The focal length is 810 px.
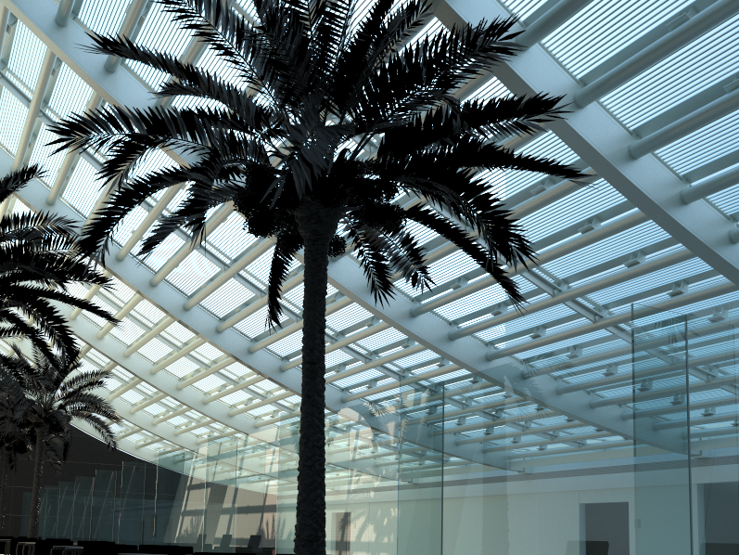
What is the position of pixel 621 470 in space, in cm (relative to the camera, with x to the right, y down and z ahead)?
(186, 140, 589)

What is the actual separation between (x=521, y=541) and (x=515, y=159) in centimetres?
364

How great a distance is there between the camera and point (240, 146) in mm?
7553

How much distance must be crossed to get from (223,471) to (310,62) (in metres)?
6.80

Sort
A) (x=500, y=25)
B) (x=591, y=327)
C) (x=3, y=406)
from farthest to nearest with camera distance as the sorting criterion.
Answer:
(x=3, y=406) → (x=591, y=327) → (x=500, y=25)

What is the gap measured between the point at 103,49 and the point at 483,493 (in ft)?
16.9

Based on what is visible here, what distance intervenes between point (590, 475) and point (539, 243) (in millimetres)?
7226

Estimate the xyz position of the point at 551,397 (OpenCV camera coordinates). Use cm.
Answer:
(150, 99, 670)

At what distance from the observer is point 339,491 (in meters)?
9.49

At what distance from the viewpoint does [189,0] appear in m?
7.46

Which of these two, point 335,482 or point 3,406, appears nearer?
point 335,482

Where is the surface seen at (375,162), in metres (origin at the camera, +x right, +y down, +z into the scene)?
(0.06, -1.23, 9.35)

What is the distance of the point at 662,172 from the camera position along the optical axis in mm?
10530

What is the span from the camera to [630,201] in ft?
37.9

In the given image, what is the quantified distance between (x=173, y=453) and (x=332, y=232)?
8.20 metres

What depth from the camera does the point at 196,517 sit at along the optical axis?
13912 millimetres

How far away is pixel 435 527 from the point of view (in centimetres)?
757

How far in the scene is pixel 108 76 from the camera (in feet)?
45.2

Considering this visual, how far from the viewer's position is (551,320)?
1497cm

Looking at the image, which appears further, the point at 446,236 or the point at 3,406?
the point at 3,406

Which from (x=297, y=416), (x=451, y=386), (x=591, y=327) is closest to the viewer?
(x=451, y=386)

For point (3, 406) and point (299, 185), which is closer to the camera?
point (299, 185)

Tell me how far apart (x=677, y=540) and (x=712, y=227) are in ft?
21.3
